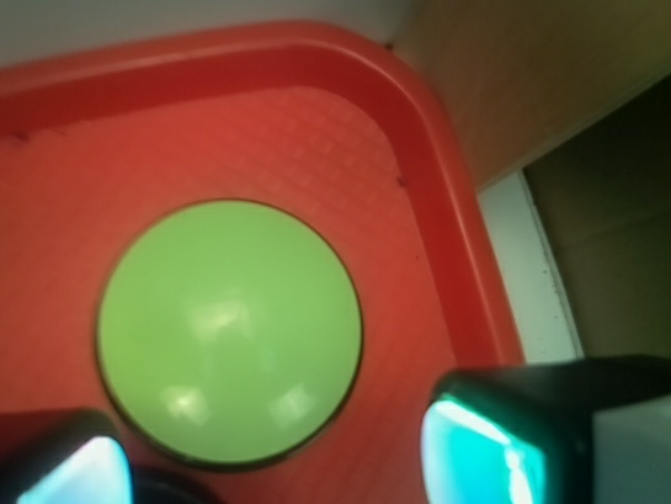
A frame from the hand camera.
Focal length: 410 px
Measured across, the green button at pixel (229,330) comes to 7.1 cm.
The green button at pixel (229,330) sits 10.8 cm from the camera.
